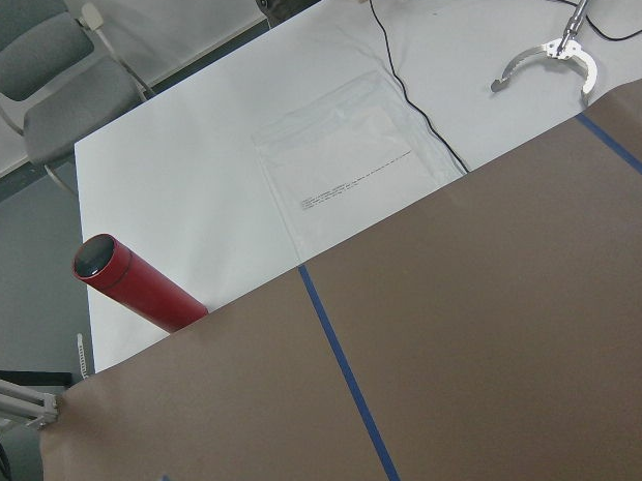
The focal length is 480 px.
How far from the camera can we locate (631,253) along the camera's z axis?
503 millimetres

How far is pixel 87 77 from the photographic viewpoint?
1.96m

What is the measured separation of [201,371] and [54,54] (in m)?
1.81

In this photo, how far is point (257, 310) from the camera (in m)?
0.62

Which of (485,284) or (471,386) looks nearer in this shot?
(471,386)

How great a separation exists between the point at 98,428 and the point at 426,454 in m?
0.41

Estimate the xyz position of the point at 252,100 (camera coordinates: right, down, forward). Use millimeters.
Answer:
(-143, -291, 1005)

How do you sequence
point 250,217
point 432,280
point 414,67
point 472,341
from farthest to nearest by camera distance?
point 414,67
point 250,217
point 432,280
point 472,341

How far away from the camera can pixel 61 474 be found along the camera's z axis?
0.59 meters

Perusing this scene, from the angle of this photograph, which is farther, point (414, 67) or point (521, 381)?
point (414, 67)

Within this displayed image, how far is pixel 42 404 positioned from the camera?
0.60 meters

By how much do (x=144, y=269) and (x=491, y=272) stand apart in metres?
0.43

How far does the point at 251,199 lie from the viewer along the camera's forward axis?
86.4 centimetres

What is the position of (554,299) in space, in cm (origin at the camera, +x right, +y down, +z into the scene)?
(24.5, 6.2, 50.6)

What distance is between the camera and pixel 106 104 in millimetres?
1809

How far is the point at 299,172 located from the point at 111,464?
0.53m

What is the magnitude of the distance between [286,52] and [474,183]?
2.035 ft

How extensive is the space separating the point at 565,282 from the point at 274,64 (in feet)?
2.53

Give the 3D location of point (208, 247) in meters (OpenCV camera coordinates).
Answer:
(-0.195, 0.013, 0.837)

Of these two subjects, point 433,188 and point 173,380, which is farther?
point 433,188

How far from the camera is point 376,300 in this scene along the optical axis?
1.877 feet

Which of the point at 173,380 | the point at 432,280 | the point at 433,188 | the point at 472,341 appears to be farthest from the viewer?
the point at 433,188

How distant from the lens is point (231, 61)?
43.45 inches
